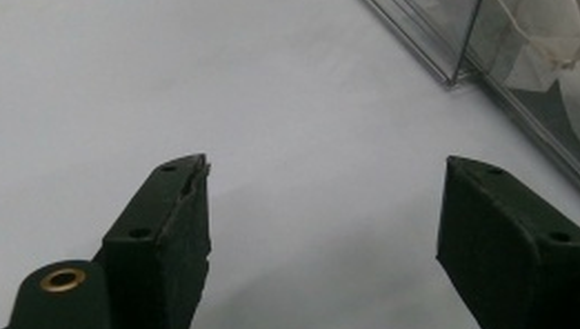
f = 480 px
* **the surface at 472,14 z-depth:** 0.130 metres.
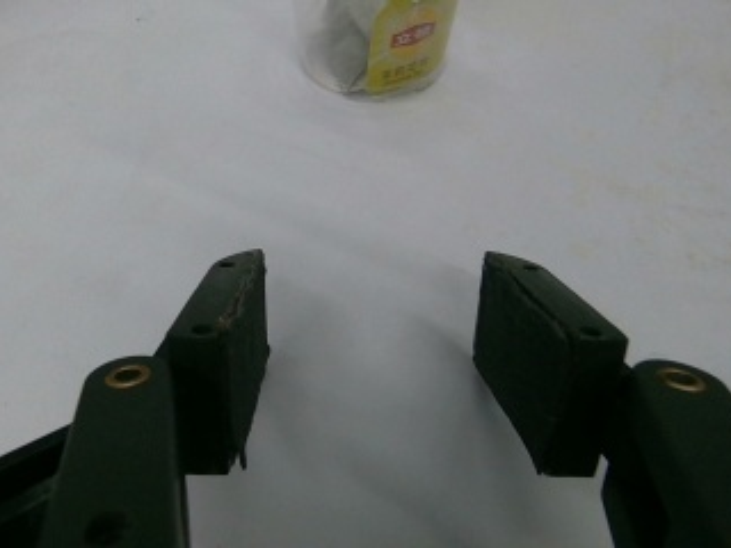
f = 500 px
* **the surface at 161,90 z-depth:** 0.158 metres.
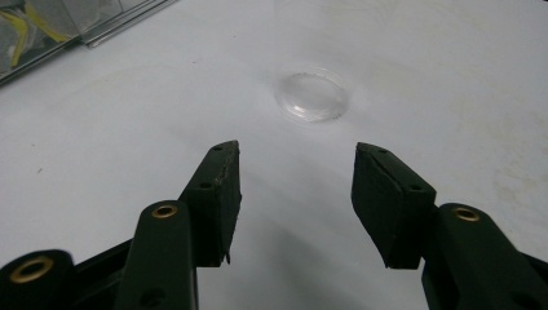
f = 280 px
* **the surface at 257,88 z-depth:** 0.191 metres.
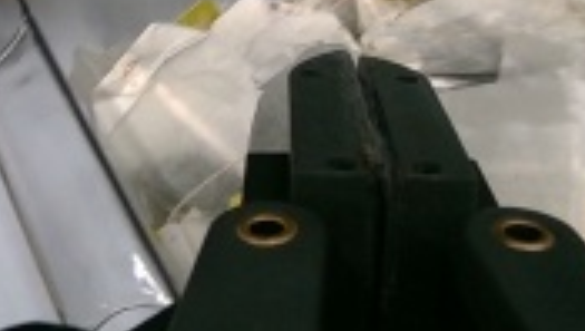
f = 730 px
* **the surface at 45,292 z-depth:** 0.216 metres.
